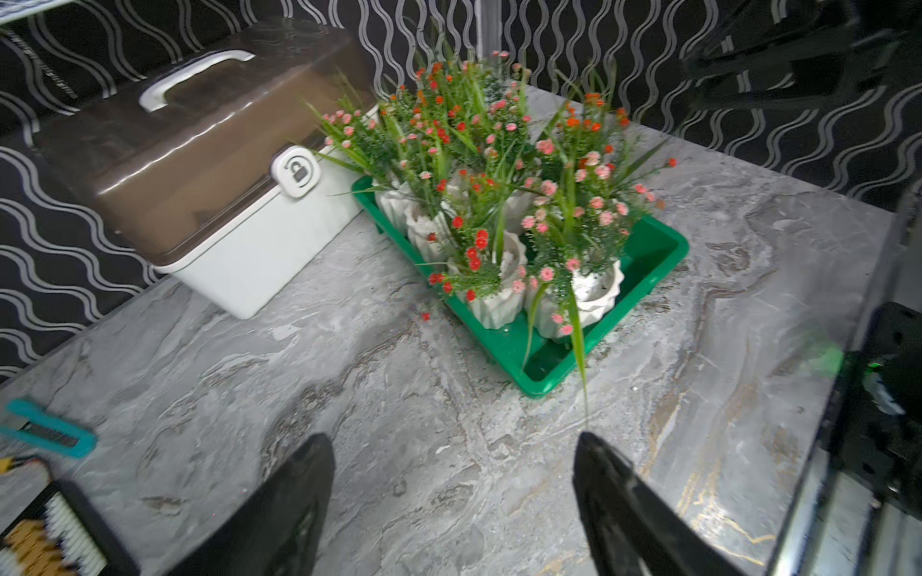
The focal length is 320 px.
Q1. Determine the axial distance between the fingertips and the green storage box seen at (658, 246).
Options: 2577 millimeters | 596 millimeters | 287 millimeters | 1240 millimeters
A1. 287 millimeters

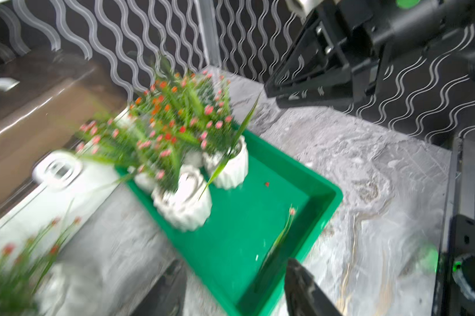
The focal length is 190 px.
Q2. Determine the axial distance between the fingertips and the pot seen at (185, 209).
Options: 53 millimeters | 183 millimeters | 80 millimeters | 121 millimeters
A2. 183 millimeters

